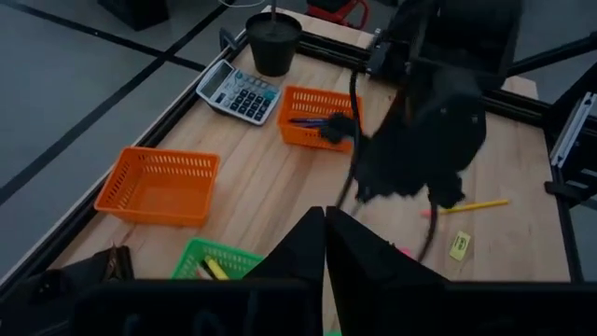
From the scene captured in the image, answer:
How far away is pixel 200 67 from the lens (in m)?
1.991

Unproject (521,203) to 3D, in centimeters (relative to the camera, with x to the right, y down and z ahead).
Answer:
(40.7, 5.9, 55.0)

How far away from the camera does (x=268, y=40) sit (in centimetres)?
60.8

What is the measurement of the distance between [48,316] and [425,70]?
0.424 m

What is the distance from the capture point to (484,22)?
9.52 inches

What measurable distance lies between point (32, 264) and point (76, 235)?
0.190ft

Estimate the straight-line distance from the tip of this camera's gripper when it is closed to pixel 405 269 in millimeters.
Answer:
48

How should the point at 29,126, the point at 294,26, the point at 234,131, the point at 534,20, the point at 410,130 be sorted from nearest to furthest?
the point at 410,130 → the point at 234,131 → the point at 294,26 → the point at 29,126 → the point at 534,20

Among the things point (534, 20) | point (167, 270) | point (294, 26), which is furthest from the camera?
point (534, 20)

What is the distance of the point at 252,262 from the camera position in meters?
0.398

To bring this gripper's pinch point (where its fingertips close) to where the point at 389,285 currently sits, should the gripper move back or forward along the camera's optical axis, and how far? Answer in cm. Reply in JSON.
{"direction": "back", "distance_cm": 5.3}

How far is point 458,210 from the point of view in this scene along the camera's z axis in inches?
20.68

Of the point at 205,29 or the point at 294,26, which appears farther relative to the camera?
the point at 205,29

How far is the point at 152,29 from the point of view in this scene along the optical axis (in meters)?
2.200

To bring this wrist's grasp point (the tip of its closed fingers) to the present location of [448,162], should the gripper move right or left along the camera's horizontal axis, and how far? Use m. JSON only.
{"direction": "right", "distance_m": 0.115}

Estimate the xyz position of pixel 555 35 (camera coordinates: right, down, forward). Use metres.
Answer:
(2.158, -1.140, 2.530)

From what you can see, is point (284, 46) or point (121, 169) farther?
point (284, 46)

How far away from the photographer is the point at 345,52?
29.93 inches

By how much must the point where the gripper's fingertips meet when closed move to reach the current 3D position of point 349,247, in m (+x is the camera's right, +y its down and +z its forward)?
(0.002, 0.000, -0.036)

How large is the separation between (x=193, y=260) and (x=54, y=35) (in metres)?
2.501

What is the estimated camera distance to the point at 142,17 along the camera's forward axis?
219.8 cm

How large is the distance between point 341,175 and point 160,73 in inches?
70.71

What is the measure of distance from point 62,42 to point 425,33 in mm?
2565

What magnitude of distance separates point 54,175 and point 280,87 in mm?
1356

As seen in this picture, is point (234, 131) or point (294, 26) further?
point (294, 26)

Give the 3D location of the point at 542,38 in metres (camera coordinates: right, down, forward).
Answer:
(2.015, -1.099, 2.488)

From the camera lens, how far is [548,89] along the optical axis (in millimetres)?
2069
